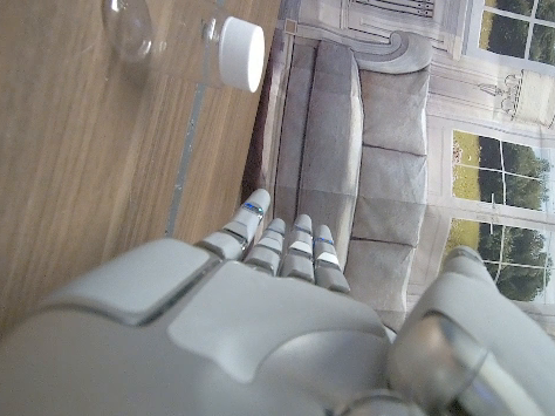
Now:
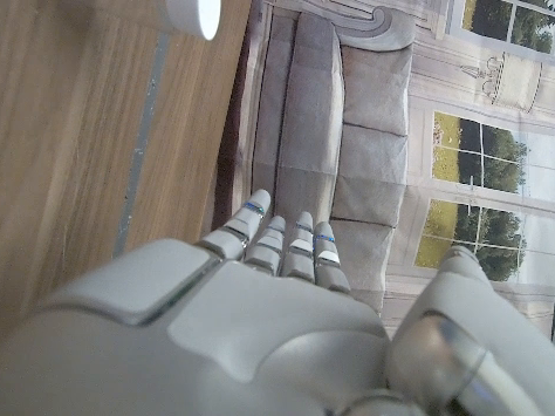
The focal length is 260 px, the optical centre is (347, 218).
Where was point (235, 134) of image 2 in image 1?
[259, 158]
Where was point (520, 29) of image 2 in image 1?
[538, 46]
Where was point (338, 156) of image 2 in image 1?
[358, 177]
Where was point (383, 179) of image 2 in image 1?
[403, 199]
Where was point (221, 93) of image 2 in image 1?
[247, 121]
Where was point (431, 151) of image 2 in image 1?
[451, 170]
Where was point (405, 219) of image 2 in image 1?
[426, 239]
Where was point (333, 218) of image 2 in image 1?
[353, 238]
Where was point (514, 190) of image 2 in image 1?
[538, 207]
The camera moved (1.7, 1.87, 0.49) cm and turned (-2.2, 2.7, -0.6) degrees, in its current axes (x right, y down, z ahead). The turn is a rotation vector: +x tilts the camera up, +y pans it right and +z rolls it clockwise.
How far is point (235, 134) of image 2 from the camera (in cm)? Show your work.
In image 1: (259, 158)
Lens distortion: small, but non-square pixels can throw off triangulation
Depth ≈ 50.5 cm
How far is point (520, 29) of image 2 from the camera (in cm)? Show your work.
In image 1: (538, 46)
Lens distortion: small, but non-square pixels can throw off triangulation
Depth ≈ 61.9 cm
